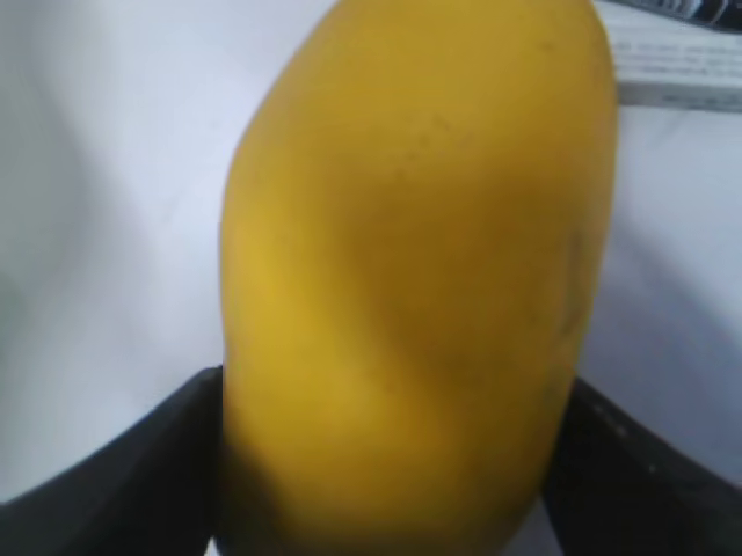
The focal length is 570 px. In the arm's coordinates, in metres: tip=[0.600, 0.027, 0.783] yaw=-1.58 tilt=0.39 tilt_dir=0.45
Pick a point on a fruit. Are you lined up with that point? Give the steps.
Fruit: at (394, 465)
Going straight down, the gripper lands at: (384, 425)
Offset right in the image ~ 0.008 m
Offset up in the image ~ 0.010 m (measured in the arm's xy plane; from this camera angle, the point appears below the landing spot)
Image right, in the arm's axes = (cos(yaw), sin(yaw)) = (cos(-1.58), sin(-1.58)) = (-0.009, -1.000)
Image up, in the arm's axes = (-sin(yaw), cos(yaw)) = (1.000, -0.009)
Move = offset right * image right + offset up * image up = 0.008 * (-0.009, -1.000) + 0.010 * (1.000, -0.009) = (0.010, -0.008) m
New position = tip + move = (0.600, 0.027) + (0.010, -0.008) = (0.610, 0.019) m
Length of the move = sqrt(0.010**2 + (-0.008)**2) = 0.013 m
Lined up (within 0.02 m)? 0.013 < 0.02, so yes
